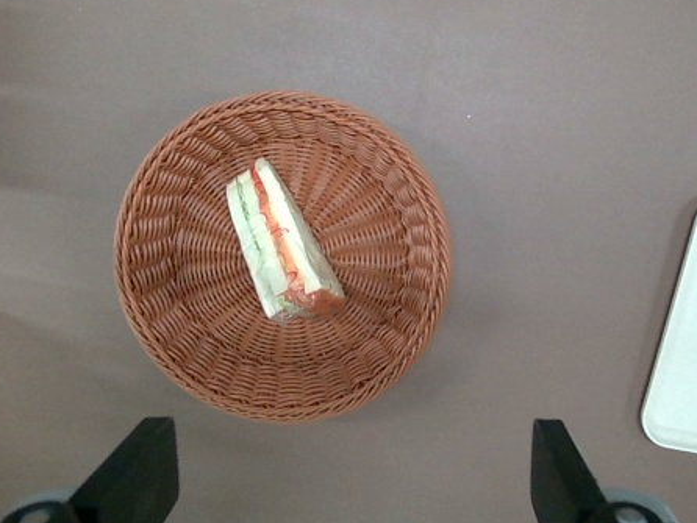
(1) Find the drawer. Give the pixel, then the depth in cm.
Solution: The camera can't see the drawer from here.
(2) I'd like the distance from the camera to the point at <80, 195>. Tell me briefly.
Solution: From where the picture was taken, the point at <80, 195> is about 58.8 centimeters away.
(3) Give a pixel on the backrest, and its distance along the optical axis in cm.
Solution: I'd need a view that shows the backrest, and this one doesn't.
